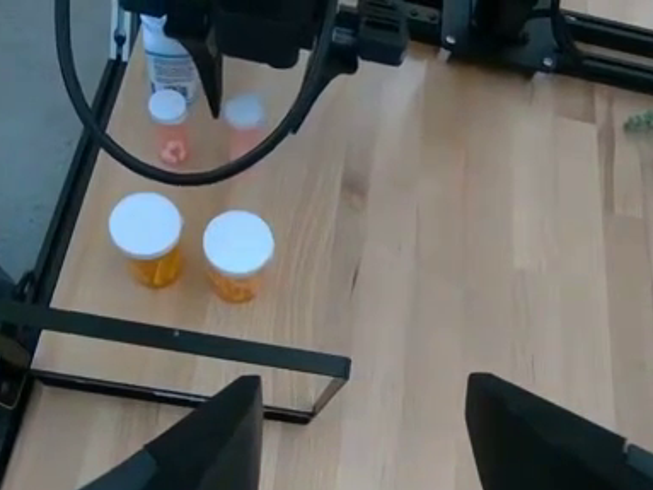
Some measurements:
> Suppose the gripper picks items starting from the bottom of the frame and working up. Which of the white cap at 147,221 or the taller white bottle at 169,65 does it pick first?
the white cap
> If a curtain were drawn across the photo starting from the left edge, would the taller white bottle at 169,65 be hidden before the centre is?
yes
